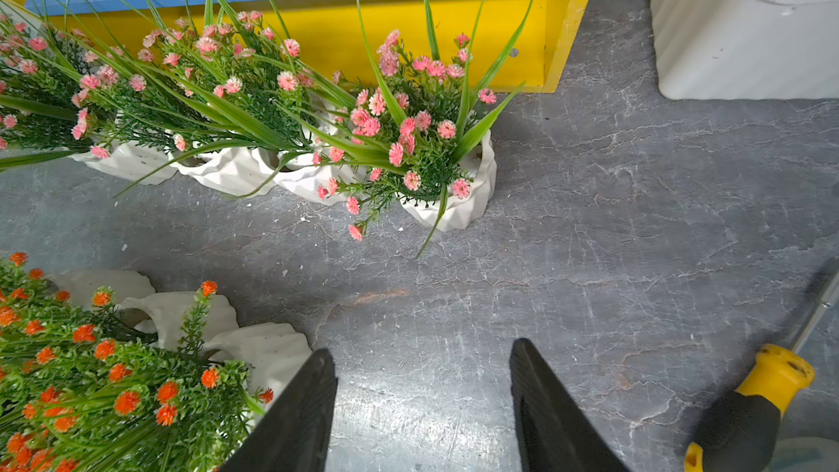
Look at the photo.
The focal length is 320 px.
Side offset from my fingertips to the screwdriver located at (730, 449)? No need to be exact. Right 8 inches
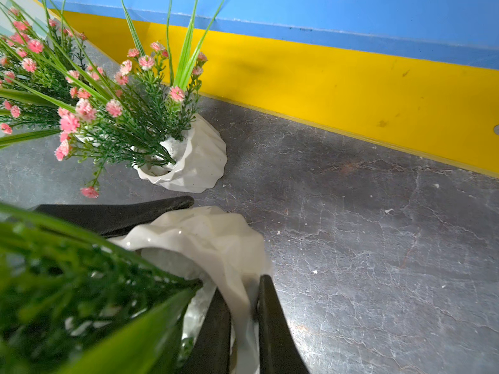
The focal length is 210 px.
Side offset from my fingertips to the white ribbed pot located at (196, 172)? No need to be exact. Left 2 inches
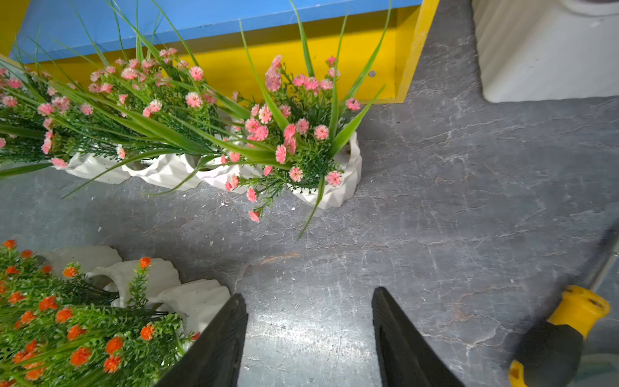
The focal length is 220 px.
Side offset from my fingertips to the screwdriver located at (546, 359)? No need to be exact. Right 8 inches
